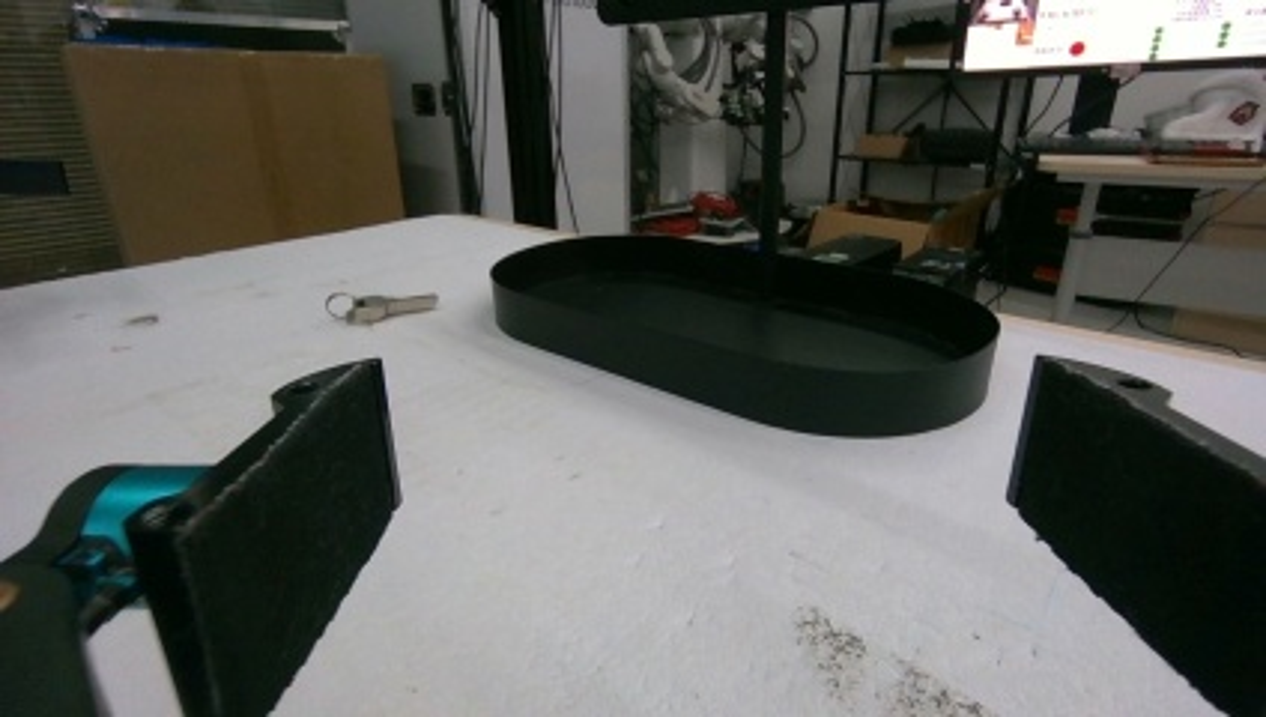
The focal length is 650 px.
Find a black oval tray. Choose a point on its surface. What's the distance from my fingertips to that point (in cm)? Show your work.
Where the fingertips would meet: at (683, 395), depth ≈ 11.2 cm
Black oval tray: at (828, 351), depth ≈ 34.7 cm
Ahead = object depth − fingertip depth = 34.7 − 11.2 = 23.5 cm
Right of the fingertips ≈ 9.6 cm
Down from the fingertips ≈ -1.0 cm
Total distance = √(ahead² + right² + down²) = √(23.5² + 9.6² + (-1.0)²) = 25.4 cm
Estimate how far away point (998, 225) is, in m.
2.563
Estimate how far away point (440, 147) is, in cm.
221.5
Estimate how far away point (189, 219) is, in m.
1.701
